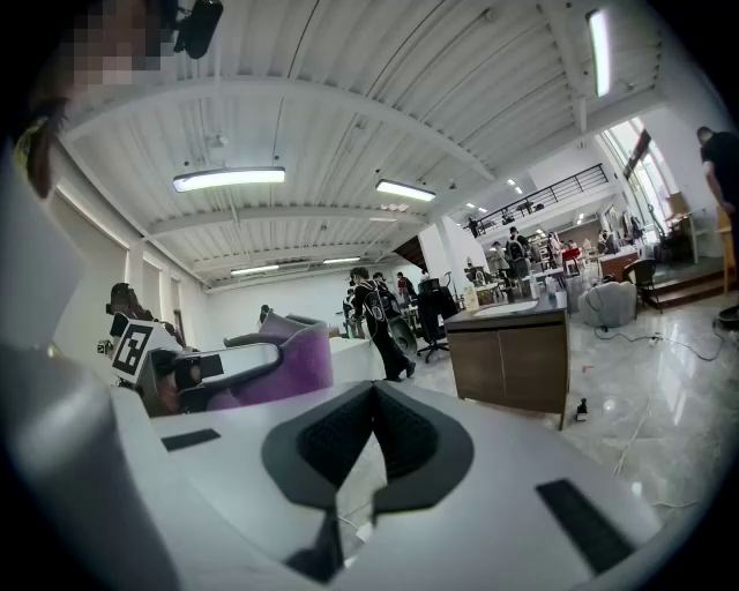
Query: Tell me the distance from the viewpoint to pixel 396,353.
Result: 207.1 centimeters
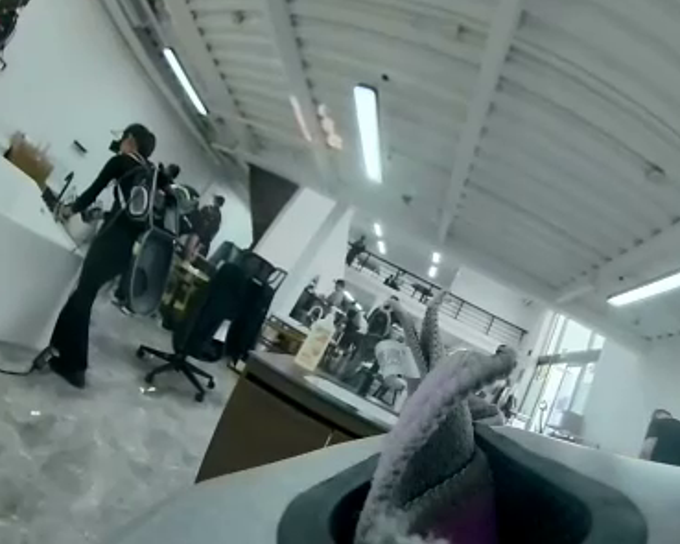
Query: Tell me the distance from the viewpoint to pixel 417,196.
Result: 354.7 centimeters
